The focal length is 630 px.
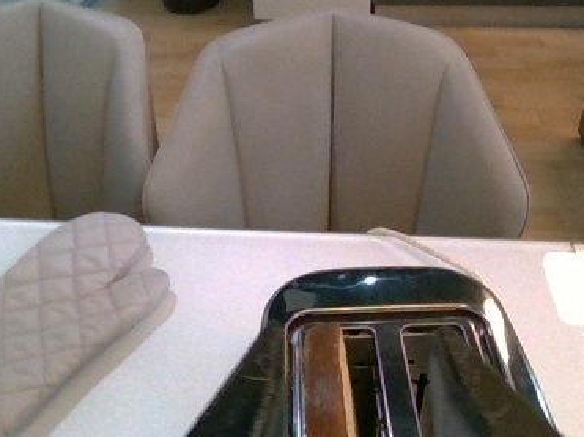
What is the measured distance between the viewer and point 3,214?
1.035 meters

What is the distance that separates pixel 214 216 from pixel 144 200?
3.86 inches

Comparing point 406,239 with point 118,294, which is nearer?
point 118,294

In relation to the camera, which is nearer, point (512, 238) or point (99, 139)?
point (512, 238)

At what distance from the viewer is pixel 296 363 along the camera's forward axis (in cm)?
35.5

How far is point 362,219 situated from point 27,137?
0.531 metres

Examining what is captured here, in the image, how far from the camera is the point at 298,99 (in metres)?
0.857

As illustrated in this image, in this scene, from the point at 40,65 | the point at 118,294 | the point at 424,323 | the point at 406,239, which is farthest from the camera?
the point at 40,65

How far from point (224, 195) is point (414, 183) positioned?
267mm

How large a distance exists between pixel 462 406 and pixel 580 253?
70.0 centimetres

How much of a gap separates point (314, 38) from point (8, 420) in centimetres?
58.2

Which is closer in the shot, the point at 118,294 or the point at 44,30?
the point at 118,294

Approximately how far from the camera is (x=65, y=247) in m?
0.685

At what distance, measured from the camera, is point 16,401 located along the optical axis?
20.78 inches

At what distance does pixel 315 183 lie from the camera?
35.55 inches

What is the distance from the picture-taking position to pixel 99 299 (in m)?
0.629

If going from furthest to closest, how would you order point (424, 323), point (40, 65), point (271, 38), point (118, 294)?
point (40, 65) > point (271, 38) > point (118, 294) > point (424, 323)

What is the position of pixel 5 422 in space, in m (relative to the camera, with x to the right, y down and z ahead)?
(-0.232, 0.165, 0.514)

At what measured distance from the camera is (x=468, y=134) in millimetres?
811

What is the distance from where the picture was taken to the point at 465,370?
87mm

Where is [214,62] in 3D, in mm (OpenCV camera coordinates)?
(-102, -209, 834)

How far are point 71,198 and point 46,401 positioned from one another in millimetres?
508

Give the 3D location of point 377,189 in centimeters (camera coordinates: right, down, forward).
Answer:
(12.2, -4.2, 89.6)
